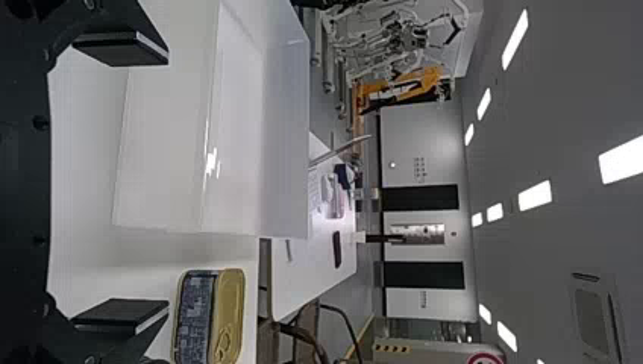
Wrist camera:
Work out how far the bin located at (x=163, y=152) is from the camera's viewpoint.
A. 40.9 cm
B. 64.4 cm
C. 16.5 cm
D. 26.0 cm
D
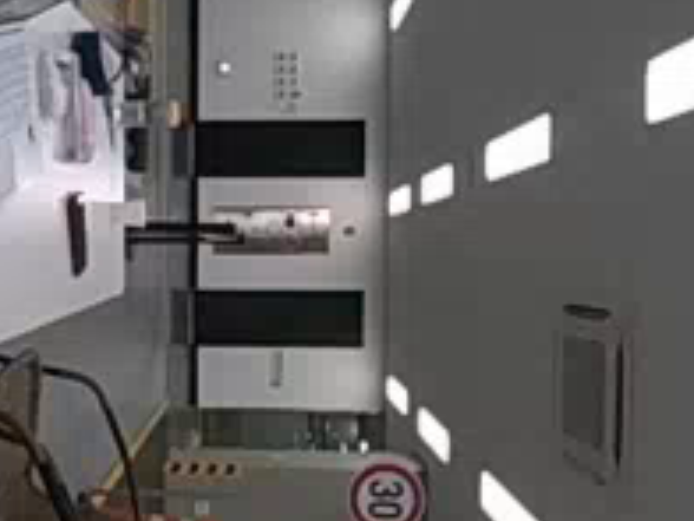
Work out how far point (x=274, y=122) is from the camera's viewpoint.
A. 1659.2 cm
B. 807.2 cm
B
